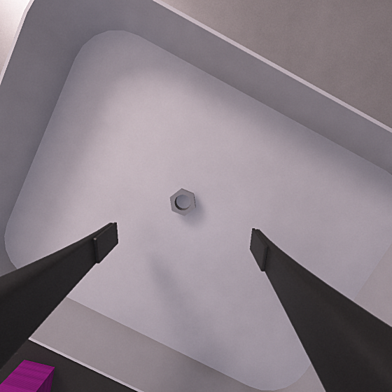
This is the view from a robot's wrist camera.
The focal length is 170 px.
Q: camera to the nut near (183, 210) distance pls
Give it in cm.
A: Depth: 14.0cm.
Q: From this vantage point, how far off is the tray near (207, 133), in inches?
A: Roughly 5.6in.
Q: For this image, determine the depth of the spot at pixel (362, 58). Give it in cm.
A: 14.0cm from the camera.
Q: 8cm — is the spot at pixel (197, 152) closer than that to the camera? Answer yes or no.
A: no
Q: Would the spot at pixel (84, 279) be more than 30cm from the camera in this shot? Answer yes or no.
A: no
